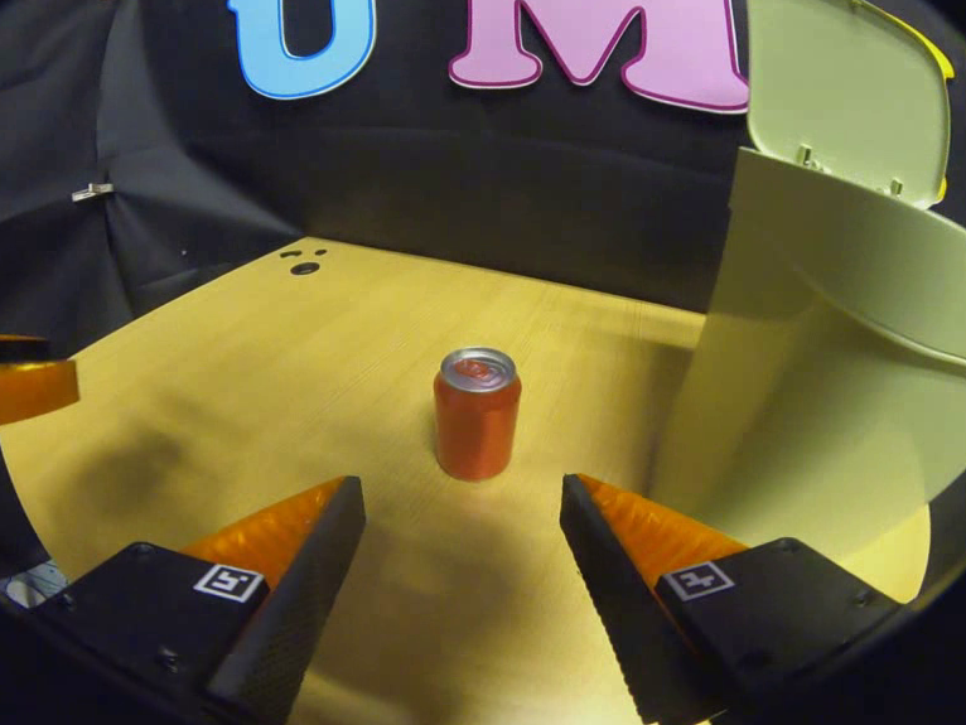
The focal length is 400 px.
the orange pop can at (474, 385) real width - 2.3 inches
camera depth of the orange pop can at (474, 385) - 10.7 inches
